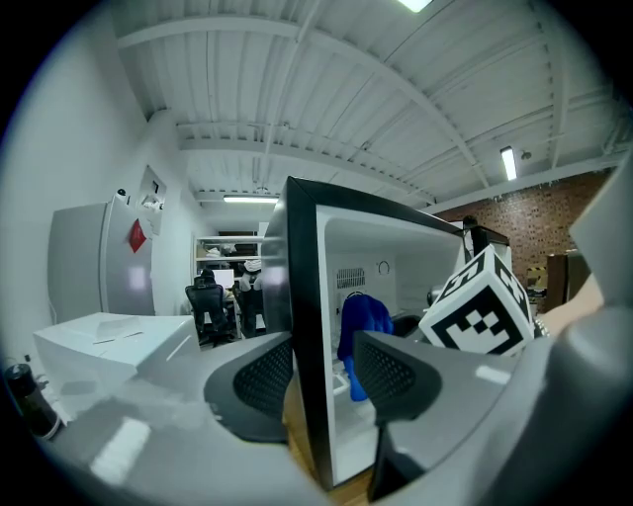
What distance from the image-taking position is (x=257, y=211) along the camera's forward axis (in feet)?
11.549

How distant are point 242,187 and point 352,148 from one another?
2.331 meters

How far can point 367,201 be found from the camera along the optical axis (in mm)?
134

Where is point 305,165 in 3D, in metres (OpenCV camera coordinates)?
(-0.291, -1.614, 2.358)

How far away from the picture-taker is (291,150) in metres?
1.893

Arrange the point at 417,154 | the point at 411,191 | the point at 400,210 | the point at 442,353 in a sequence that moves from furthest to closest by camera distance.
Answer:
the point at 411,191
the point at 417,154
the point at 400,210
the point at 442,353

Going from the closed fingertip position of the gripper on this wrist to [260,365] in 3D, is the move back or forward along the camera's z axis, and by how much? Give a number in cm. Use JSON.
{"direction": "back", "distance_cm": 4.7}

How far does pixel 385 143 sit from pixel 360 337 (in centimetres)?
265.8

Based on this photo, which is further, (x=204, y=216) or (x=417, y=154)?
(x=204, y=216)

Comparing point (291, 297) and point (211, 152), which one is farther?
point (211, 152)

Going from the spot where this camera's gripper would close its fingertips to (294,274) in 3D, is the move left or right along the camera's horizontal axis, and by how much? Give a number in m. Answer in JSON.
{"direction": "left", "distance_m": 0.027}

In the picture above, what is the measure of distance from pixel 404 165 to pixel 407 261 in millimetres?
2871

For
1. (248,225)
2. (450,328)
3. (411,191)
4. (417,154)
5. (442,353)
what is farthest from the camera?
(248,225)

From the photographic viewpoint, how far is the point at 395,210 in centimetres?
15.3

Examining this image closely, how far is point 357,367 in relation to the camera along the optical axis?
8.6cm

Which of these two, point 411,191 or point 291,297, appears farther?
point 411,191

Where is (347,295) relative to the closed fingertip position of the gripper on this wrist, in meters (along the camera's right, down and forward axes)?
(0.056, 0.042, 0.253)

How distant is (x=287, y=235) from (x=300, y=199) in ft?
0.096

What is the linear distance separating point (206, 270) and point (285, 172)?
83.96 inches

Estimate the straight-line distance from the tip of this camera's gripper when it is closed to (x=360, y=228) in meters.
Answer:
0.102

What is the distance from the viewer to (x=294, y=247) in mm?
101

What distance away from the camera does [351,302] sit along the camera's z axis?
211 millimetres

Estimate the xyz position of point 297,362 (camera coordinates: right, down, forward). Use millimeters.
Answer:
(-18, 77, 96)

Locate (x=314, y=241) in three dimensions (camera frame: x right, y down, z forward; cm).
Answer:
(-0.6, -1.2, 10.8)

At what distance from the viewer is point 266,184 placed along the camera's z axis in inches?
111.79

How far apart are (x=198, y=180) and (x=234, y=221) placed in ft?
4.524

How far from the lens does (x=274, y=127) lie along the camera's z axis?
1.508m
